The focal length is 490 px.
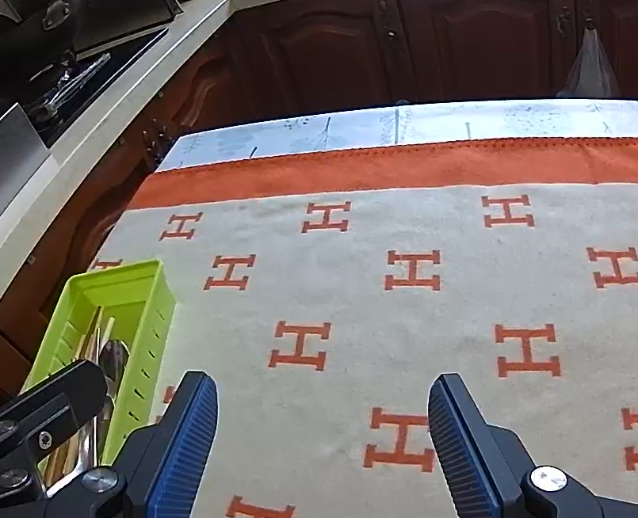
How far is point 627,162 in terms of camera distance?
42.4 centimetres

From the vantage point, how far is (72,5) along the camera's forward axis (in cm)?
67.4

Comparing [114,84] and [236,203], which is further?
[114,84]

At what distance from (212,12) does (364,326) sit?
0.771 m

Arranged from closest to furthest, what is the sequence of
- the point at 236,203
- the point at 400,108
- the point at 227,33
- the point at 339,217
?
the point at 339,217 < the point at 236,203 < the point at 400,108 < the point at 227,33

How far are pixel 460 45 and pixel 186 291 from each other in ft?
2.555

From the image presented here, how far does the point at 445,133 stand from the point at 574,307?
276 mm

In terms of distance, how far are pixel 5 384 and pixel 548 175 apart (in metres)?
0.629

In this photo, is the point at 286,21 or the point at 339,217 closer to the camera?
the point at 339,217

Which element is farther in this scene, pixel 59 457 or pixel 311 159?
pixel 311 159

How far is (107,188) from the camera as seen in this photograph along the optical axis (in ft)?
2.106

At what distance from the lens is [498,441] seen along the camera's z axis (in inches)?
3.59

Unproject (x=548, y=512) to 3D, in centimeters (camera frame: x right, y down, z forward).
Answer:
(4.0, 4.4, 7.0)

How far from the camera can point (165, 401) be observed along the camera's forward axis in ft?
1.241

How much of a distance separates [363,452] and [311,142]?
399 mm

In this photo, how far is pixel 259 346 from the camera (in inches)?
15.55

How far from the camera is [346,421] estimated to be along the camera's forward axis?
0.327 metres

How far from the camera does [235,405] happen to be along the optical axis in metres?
0.360

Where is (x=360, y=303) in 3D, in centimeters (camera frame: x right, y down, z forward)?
(3.4, 3.7, 39.8)

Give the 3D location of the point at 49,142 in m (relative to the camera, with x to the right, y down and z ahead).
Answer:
(-0.378, -0.164, 0.597)

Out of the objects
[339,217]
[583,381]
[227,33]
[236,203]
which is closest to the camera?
[583,381]

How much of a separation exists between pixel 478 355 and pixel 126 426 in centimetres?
26.7

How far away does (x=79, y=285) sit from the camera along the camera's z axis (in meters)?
0.459
